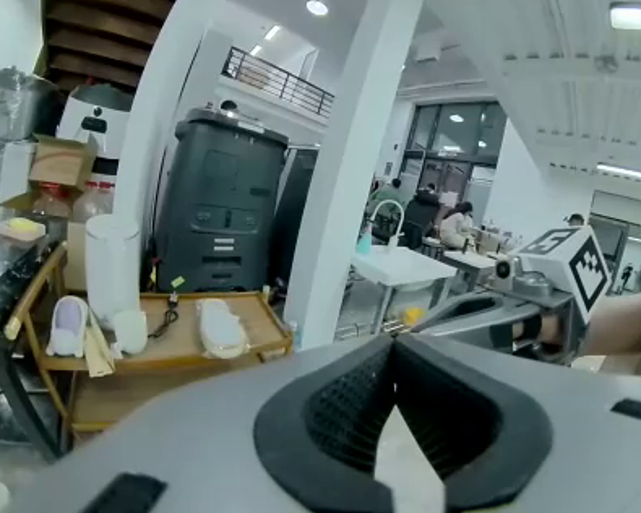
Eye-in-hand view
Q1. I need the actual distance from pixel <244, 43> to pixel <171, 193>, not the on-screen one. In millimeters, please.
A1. Looks like 5503 mm.

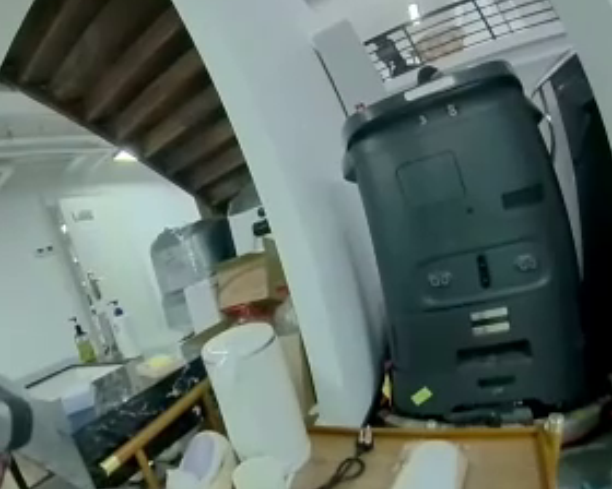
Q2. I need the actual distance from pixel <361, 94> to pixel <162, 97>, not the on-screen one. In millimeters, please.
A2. Looks like 1251 mm.

